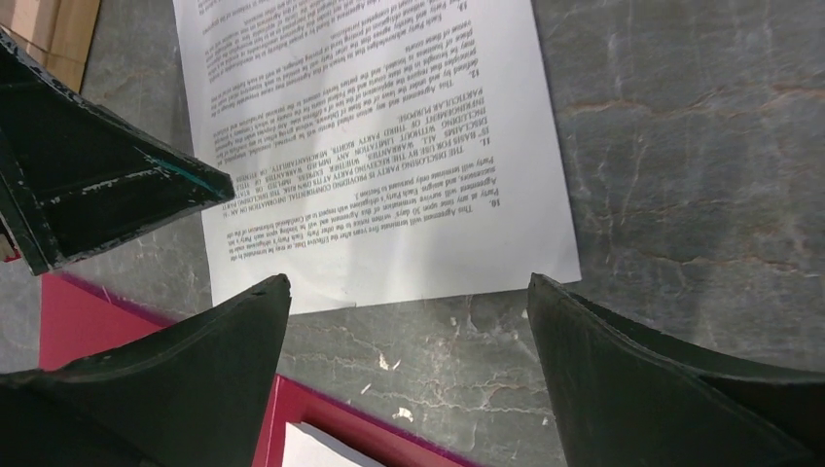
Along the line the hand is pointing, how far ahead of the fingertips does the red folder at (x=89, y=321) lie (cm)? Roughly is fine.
Around 7cm to go.
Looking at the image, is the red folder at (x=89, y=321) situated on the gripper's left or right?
My answer: left.
